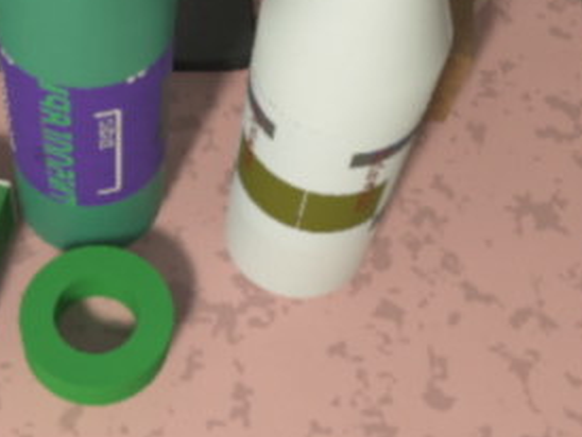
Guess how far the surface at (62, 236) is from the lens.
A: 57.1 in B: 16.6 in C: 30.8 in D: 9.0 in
B
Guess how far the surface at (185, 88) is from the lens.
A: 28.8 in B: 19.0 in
B
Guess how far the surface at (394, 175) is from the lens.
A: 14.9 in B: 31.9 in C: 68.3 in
A
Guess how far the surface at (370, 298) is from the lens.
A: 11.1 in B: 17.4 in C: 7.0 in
B
